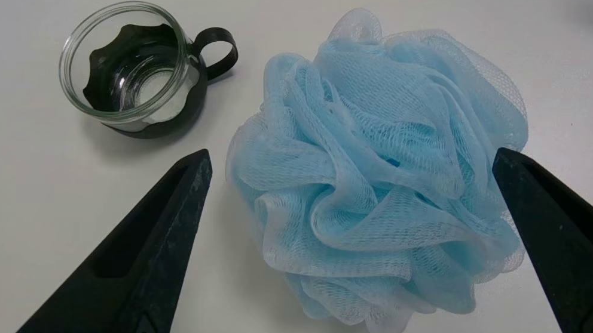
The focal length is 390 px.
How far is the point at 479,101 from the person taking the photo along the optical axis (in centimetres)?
13.0

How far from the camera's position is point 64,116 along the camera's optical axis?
0.288 m

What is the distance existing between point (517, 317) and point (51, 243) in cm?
28.9

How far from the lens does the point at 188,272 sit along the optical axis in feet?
0.786

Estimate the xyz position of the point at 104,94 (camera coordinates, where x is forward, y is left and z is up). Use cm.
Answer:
(25.1, 12.0, 4.5)

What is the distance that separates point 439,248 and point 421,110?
0.046m

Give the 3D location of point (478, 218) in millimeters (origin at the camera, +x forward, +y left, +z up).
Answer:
(123, -60, -17)

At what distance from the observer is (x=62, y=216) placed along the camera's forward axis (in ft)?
0.872

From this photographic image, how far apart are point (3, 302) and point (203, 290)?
13.4 centimetres

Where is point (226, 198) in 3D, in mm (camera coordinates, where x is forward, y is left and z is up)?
(248, 44, -20)

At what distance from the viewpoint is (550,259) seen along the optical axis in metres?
0.089

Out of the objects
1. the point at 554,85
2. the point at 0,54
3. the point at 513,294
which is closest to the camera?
the point at 513,294

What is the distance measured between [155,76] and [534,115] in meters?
0.248

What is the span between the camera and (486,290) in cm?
20.6

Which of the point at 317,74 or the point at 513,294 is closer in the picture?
the point at 317,74

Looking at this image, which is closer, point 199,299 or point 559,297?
point 559,297

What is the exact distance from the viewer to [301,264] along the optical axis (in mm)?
127

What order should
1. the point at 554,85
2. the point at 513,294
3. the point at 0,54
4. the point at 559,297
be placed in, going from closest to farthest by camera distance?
the point at 559,297 → the point at 513,294 → the point at 554,85 → the point at 0,54

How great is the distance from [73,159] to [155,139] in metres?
0.060

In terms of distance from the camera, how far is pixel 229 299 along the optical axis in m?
0.231

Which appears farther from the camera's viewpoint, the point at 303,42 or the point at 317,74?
the point at 303,42

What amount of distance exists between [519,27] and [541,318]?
0.182 m

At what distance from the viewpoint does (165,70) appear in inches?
10.57
